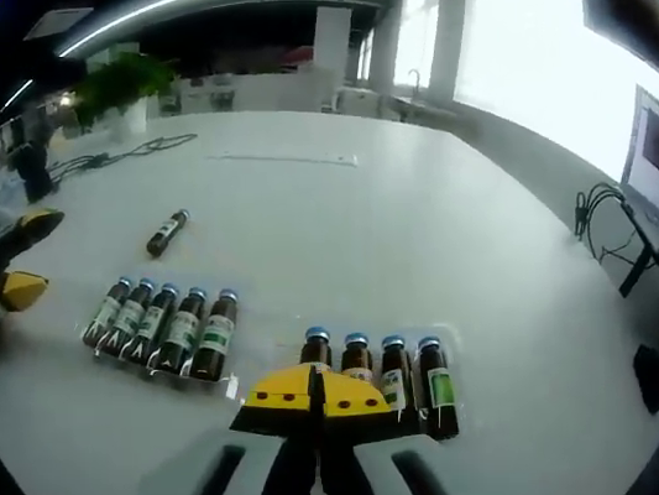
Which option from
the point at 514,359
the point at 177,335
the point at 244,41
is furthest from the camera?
the point at 244,41

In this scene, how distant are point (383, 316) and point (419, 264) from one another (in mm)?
80

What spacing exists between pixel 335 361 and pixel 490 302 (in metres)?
0.156

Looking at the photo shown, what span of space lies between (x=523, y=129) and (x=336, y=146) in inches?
41.12

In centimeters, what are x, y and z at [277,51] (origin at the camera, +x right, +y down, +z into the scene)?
(-85.9, -328.8, 342.6)

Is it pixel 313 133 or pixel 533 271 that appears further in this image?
pixel 313 133

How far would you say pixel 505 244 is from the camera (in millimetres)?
294

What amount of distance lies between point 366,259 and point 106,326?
0.229m

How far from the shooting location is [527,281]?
0.771ft

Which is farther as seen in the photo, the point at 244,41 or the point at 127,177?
the point at 244,41

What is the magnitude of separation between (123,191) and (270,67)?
14.382ft

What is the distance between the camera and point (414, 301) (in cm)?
20.7

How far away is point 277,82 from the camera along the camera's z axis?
108.6 centimetres

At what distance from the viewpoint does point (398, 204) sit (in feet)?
1.133

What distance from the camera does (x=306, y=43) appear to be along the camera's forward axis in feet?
11.324

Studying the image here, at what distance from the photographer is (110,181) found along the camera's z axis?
1.174 ft

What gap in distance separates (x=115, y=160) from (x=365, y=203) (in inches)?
23.74

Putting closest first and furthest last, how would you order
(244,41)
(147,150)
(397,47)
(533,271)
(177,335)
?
(177,335), (533,271), (147,150), (397,47), (244,41)

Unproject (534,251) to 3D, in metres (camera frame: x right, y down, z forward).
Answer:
(0.291, 0.008, 0.288)

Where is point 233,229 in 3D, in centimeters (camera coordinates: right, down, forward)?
(-10.3, -1.9, 26.6)

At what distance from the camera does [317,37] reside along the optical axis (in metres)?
3.416

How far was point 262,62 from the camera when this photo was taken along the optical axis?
11.402ft

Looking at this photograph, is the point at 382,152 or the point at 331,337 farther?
the point at 382,152
